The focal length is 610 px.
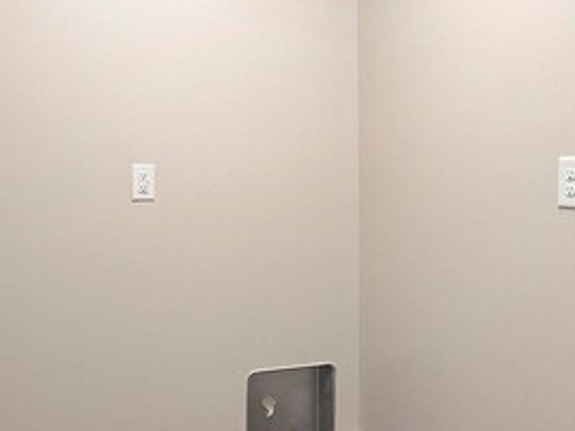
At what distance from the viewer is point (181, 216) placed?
2.24 meters

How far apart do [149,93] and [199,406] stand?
1159 mm

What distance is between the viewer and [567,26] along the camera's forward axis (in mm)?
1542

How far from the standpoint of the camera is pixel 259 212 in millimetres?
2351

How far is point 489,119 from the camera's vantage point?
5.93ft

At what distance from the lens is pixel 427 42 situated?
2.07m

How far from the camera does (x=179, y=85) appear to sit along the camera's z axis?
221cm

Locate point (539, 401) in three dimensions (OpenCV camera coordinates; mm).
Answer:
(675, 499, 1670)

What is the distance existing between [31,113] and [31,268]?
52cm

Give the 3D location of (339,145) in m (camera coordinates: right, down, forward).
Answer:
(0.21, -0.29, 2.48)

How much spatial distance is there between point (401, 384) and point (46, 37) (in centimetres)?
174

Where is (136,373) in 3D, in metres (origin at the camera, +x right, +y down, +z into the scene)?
(-0.54, 0.56, 2.21)

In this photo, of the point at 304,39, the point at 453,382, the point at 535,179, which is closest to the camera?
the point at 535,179

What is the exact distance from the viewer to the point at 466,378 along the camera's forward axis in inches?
76.3

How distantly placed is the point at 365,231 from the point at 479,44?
90 centimetres

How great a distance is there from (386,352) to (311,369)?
34cm

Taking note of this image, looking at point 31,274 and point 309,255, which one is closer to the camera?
point 31,274

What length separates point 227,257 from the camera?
7.58 feet

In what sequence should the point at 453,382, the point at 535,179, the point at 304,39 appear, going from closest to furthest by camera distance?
the point at 535,179 < the point at 453,382 < the point at 304,39

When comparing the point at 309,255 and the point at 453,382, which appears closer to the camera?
the point at 453,382

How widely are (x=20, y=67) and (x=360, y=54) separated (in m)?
1.28

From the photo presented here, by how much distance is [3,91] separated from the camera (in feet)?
6.56

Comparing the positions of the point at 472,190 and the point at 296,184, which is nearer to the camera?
the point at 472,190
